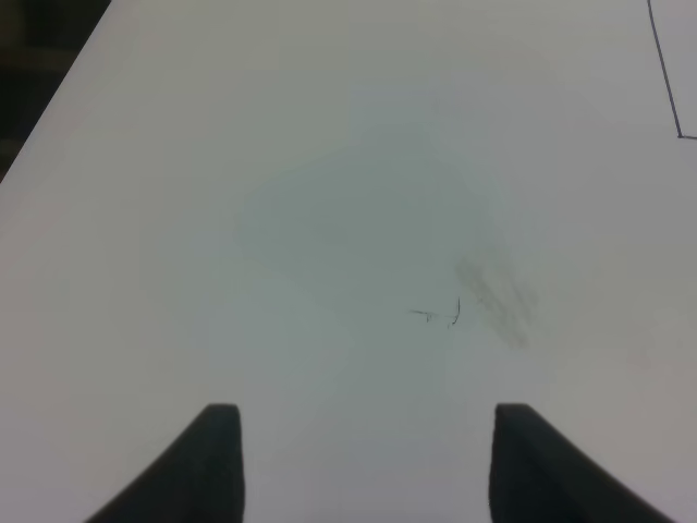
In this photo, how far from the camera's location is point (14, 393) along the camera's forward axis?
0.356 meters

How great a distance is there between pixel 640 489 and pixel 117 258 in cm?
32.1

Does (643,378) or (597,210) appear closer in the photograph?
(643,378)

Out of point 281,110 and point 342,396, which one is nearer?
point 342,396

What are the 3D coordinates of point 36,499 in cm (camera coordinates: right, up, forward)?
(-15.6, -11.5, 32.8)

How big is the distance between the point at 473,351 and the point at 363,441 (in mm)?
83

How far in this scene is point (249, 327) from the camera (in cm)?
38.3

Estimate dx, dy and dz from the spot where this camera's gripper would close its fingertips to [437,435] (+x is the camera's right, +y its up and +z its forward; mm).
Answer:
(41, -60, 230)

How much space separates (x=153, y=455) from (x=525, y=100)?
352 millimetres

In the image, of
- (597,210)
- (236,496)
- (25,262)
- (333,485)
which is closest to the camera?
(236,496)

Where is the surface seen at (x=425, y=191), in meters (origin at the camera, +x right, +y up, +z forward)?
(0.048, 0.050, 0.443)

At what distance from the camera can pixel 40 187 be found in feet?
1.412

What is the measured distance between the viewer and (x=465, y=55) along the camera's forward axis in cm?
51.7

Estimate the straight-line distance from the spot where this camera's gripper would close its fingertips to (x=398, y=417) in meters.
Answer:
0.241

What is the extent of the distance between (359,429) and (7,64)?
0.815m

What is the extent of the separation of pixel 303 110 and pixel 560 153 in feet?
0.606

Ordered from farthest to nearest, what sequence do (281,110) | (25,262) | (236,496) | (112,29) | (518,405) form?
(112,29) > (281,110) > (25,262) > (518,405) > (236,496)

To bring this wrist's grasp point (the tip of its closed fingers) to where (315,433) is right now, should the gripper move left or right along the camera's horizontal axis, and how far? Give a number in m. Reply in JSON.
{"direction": "left", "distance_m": 0.024}

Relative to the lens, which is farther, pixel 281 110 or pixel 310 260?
pixel 281 110

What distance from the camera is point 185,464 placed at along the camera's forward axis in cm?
9.6

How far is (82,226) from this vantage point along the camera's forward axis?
416 millimetres

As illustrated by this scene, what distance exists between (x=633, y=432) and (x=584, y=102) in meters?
0.250

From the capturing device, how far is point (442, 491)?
338 millimetres

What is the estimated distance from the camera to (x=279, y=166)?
44.9 cm

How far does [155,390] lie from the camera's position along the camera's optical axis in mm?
360

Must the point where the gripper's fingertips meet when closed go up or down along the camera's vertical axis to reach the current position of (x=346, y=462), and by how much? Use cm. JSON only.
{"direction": "down", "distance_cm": 7.2}

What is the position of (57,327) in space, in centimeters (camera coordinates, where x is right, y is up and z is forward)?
(-16.9, -3.5, 37.8)
